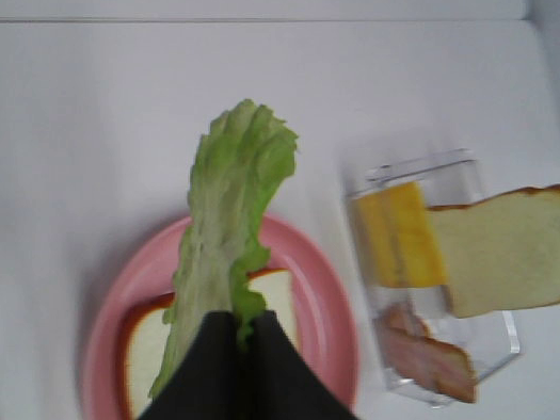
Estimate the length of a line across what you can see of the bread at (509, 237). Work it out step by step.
Actual span ≈ 9.9 cm
Edge pixels: (502, 195), (521, 308)
Apparent span = √((521 - 502)² + (308 - 195)²) = 115 px
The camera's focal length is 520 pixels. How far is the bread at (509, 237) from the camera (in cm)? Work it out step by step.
Depth = focal length × actual span / apparent span = 520 × 9.9 / 115 = 44.8 cm
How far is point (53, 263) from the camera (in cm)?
32.5
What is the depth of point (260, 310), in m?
0.115
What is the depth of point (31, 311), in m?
0.313
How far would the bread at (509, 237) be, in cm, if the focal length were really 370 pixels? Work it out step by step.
Depth = focal length × actual span / apparent span = 370 × 9.9 / 115 = 31.9 cm
